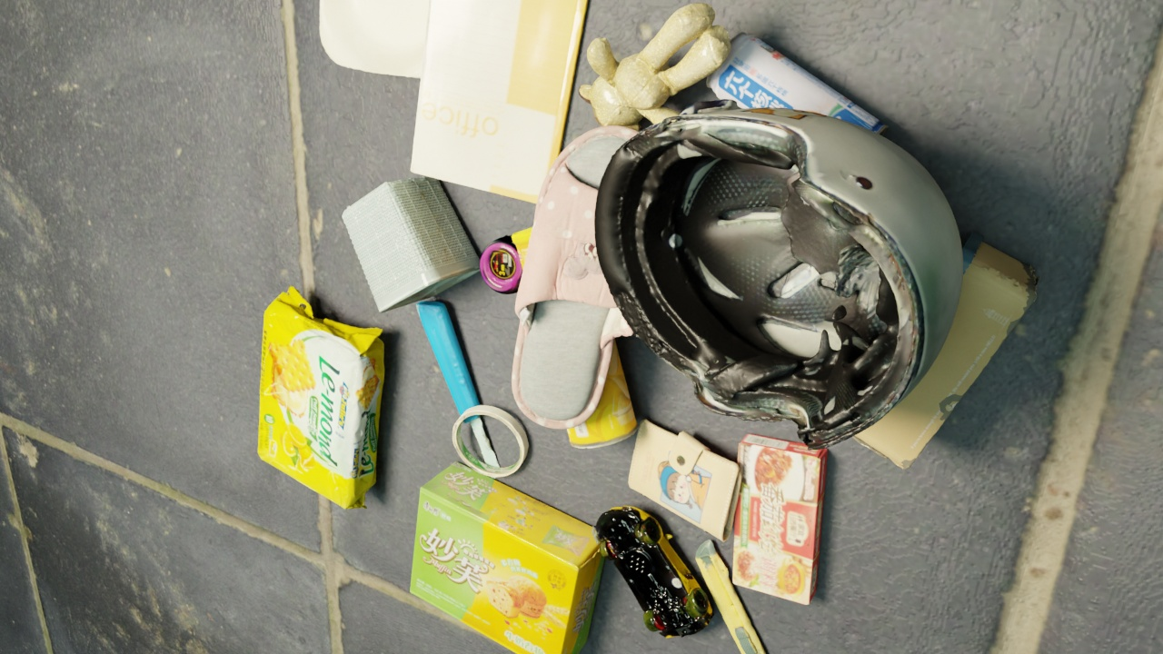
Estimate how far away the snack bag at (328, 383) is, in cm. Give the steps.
Edge pixels: (292, 287), (359, 507)
Real size ≈ 27.6 cm
Size in pixels = √((359 − 292)² + (507 − 287)²) = 230 px
Focal length ≈ 830 px
Depth = focal length × real size / size in pixels = 830 × 27.6 / 230 = 99.6 cm
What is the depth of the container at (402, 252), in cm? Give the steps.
Edge pixels: (388, 182), (433, 296)
Real size ≈ 12.6 cm
Size in pixels = √((433 − 388)² + (296 − 182)²) = 123 px
Depth = focal length × real size / size in pixels = 830 × 12.6 / 123 = 85.0 cm
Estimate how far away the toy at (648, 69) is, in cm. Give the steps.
Edge pixels: (579, 94), (729, 38)
Real size ≈ 12.7 cm
Size in pixels = √((729 − 579)² + (94 − 38)²) = 160 px
Depth = focal length × real size / size in pixels = 830 × 12.7 / 160 = 65.9 cm
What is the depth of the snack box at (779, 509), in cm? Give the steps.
Edge pixels: (782, 439), (769, 595)
Real size ≈ 14.5 cm
Size in pixels = √((782 − 769)² + (595 − 439)²) = 157 px
Depth = focal length × real size / size in pixels = 830 × 14.5 / 157 = 76.7 cm
